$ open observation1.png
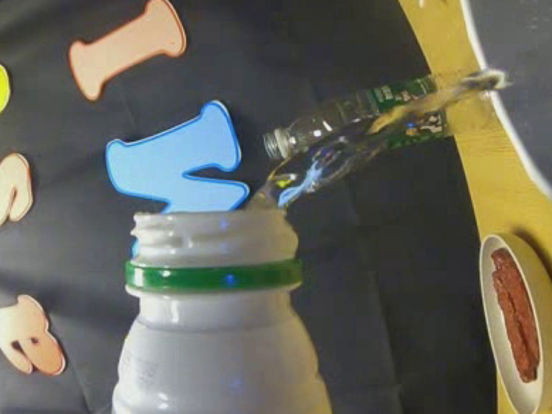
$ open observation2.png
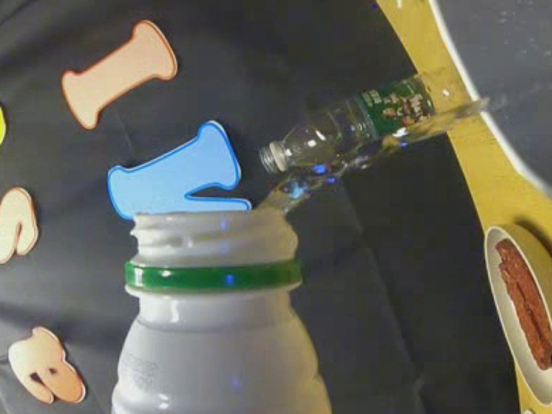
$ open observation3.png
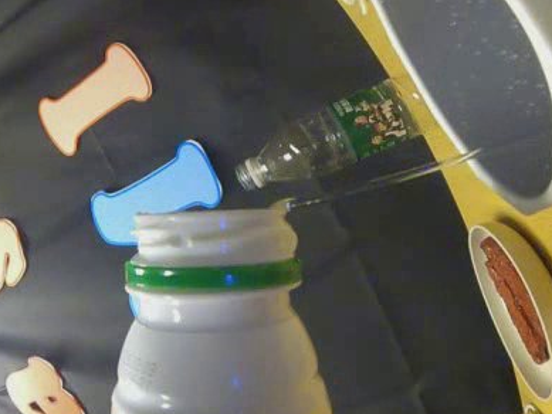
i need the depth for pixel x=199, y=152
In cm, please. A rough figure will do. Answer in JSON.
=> {"answer_cm": 82}
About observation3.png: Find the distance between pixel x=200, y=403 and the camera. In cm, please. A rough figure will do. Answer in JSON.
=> {"answer_cm": 8}
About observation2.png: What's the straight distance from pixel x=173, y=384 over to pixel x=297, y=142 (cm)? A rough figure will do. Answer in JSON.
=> {"answer_cm": 36}
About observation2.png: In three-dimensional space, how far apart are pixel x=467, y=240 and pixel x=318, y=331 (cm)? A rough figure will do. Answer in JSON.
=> {"answer_cm": 30}
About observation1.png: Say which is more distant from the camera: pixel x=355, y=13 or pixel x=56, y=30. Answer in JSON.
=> {"answer": "pixel x=56, y=30"}
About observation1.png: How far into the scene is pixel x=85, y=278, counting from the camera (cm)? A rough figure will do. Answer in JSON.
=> {"answer_cm": 89}
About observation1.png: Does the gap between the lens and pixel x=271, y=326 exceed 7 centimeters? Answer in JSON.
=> {"answer": true}
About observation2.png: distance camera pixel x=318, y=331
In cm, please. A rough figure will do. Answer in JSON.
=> {"answer_cm": 75}
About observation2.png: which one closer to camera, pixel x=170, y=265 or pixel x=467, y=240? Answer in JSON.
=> {"answer": "pixel x=170, y=265"}
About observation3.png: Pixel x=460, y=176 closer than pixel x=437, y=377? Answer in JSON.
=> {"answer": true}
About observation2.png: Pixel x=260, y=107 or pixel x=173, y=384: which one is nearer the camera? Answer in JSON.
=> {"answer": "pixel x=173, y=384"}
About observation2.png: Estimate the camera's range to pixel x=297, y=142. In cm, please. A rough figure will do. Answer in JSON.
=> {"answer_cm": 43}
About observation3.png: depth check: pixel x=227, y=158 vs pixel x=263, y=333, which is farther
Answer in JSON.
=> {"answer": "pixel x=227, y=158"}
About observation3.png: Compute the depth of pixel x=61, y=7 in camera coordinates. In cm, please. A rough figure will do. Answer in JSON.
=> {"answer_cm": 93}
